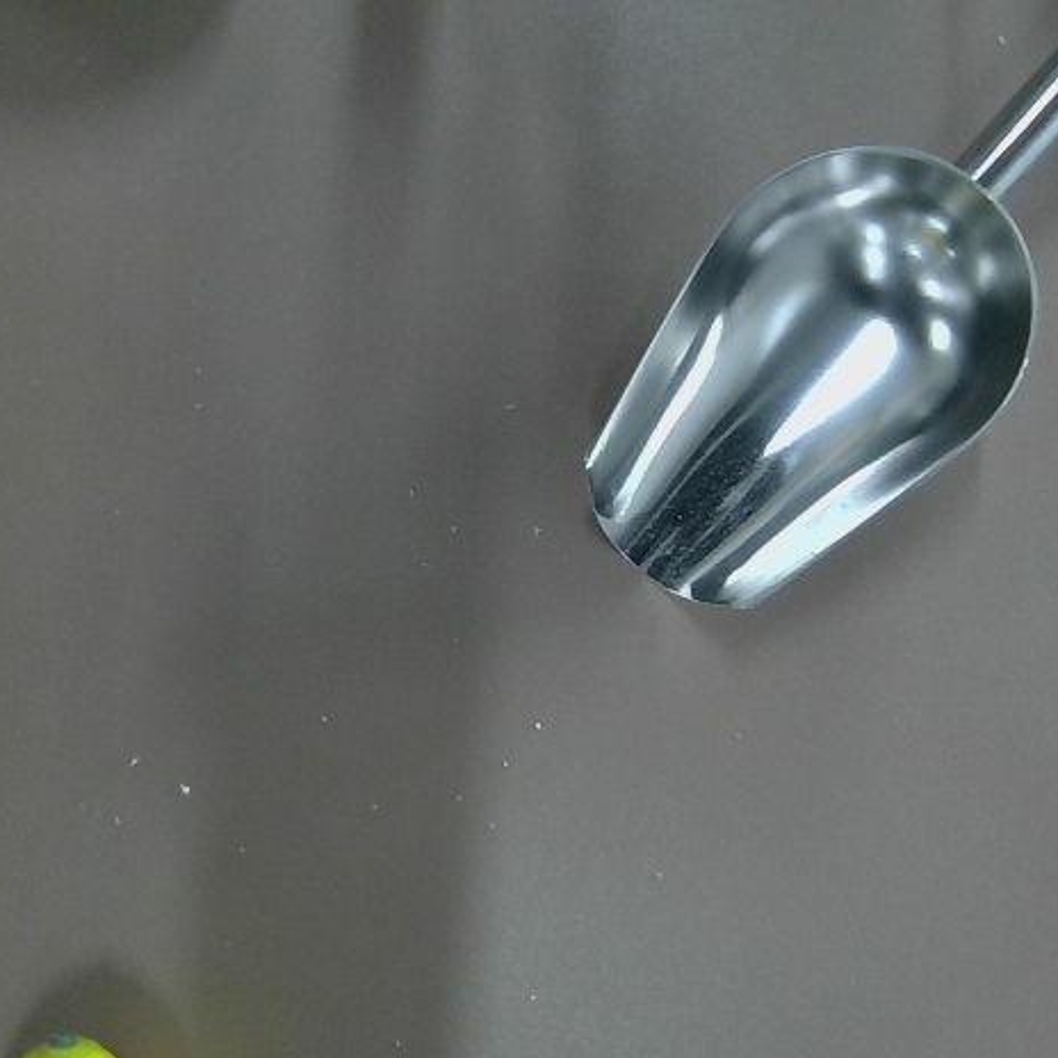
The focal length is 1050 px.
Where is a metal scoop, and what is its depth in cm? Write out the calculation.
Pixel: (847, 331)
Endpoints: (766, 182), (1022, 365)
Span in the image = sqrt((1022 - 766)**2 + (365 - 182)**2) = 315 px
Physical span ~ 9.0 cm
Distance = focal length * physical span / span in the image = 1050 * 9.0 / 315 = 30.0 cm
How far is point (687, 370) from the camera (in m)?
0.317
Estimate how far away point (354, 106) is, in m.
0.354
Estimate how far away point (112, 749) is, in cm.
34.7
